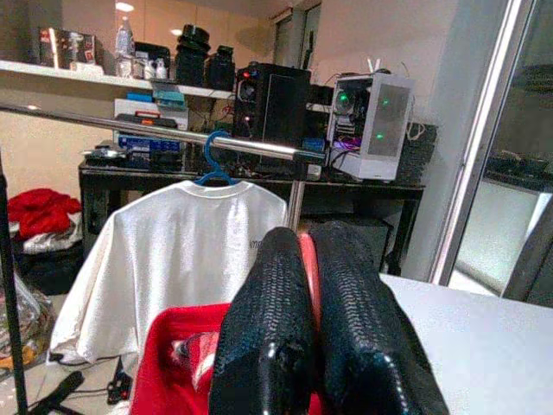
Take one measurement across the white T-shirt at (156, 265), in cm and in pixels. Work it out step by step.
Actual size ≈ 44.0 cm
Opposite edges: (56, 322), (278, 197)
Apparent size = sqrt((278 - 56)^2 + (322 - 197)^2) = 255 px
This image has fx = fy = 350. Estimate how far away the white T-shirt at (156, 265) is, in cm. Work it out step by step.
Depth = focal length * actual size / apparent size = 350 * 44.0 / 255 = 60.4 cm
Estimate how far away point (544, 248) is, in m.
1.218
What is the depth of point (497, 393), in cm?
36.3
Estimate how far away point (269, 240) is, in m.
0.082
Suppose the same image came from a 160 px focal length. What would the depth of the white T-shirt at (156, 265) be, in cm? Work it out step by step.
Depth = focal length * actual size / apparent size = 160 * 44.0 / 255 = 27.6 cm
